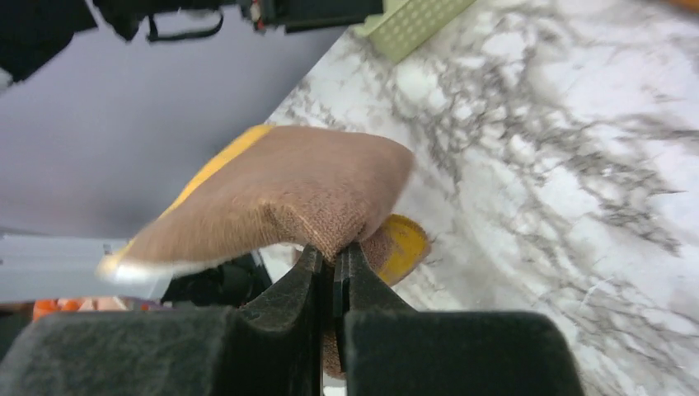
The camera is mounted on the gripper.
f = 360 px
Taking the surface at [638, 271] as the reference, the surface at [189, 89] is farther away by 30 centimetres.
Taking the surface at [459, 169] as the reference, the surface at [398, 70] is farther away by 10 centimetres.
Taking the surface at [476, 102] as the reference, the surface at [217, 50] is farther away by 14 centimetres.
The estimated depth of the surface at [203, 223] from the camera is 15 centimetres.
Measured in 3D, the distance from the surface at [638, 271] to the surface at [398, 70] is 38 centimetres.
